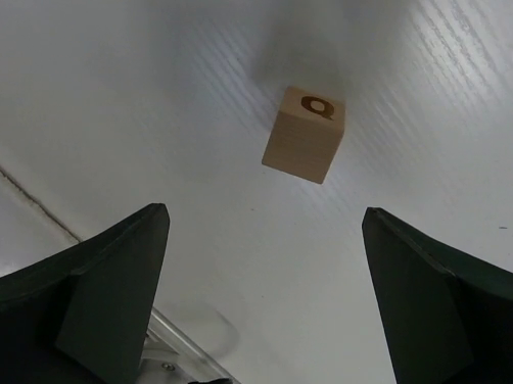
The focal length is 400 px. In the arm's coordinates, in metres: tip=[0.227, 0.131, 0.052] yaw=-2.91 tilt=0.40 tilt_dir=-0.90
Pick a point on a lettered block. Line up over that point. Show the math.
Lettered block: at (305, 134)
Where the gripper would land: (277, 166)
Gap right in the picture ≈ 0.012 m
Gap up in the picture ≈ 0.017 m
Picture right, in the arm's axes = (cos(yaw), sin(yaw)) = (cos(-2.91), sin(-2.91)) = (-0.973, -0.230)
Picture up, in the arm's axes = (-sin(yaw), cos(yaw)) = (0.230, -0.973)
Move = gap right * picture right + gap up * picture up = 0.012 * (-0.973, -0.230) + 0.017 * (0.230, -0.973) = (-0.008, -0.019) m
Goal = tip + move = (0.227, 0.131) + (-0.008, -0.019) = (0.219, 0.112) m
Distance to move = sqrt((-0.008)^2 + (-0.019)^2) = 0.021 m
Already lined up (within 0.02 m)? 0.021 >= 0.02, so no
